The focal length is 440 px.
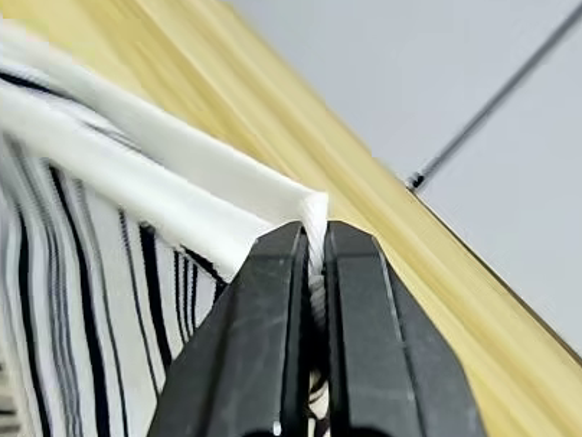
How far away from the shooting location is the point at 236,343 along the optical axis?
0.205 ft

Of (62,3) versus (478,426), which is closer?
(478,426)

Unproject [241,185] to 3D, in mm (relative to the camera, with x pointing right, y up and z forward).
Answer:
(-14, 9, 125)

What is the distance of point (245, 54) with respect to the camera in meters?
0.807

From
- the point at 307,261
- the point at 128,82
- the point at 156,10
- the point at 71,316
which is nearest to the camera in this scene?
the point at 307,261

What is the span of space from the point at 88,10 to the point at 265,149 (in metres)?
0.301

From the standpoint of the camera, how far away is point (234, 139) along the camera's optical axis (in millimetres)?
583

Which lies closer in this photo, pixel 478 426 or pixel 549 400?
pixel 478 426

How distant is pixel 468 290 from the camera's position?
0.652 m

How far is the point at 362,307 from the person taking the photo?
0.067 meters

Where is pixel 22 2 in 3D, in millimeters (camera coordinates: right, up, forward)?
(-317, 256, 535)

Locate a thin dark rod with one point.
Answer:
(558,36)

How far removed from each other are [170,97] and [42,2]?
19.2cm

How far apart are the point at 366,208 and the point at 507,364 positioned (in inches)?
11.17

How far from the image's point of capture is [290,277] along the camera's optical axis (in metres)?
0.074

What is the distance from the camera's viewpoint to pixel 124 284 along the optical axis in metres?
0.156

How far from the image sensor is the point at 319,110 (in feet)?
2.690
